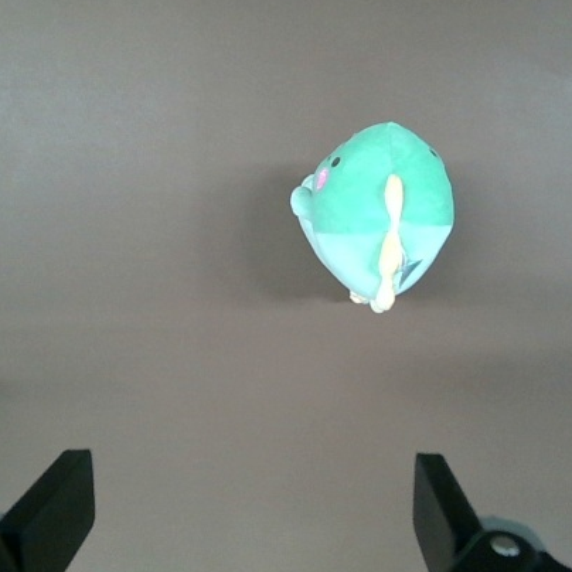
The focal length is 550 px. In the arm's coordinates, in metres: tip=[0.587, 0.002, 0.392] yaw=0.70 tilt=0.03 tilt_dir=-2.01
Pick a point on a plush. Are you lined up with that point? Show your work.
Plush: pixel (374, 208)
Going straight down, the gripper lands at: (290, 276)
Offset right in the image: about 0.061 m
Offset up in the image: about 0.071 m
Image right, in the arm's axes = (cos(yaw), sin(yaw)) = (cos(0.70), sin(0.70)) = (0.765, 0.644)
Image up, in the arm's axes = (-sin(yaw), cos(yaw)) = (-0.644, 0.765)
Move = offset right * image right + offset up * image up = 0.061 * (0.765, 0.644) + 0.071 * (-0.644, 0.765) = (0.001, 0.094) m
Target = tip + move = (0.587, 0.002) + (0.001, 0.094) = (0.588, 0.096) m
Length of the move = sqrt(0.001^2 + 0.094^2) = 0.094 m
Lined up (within 0.02 m)? 0.094 >= 0.02, so no
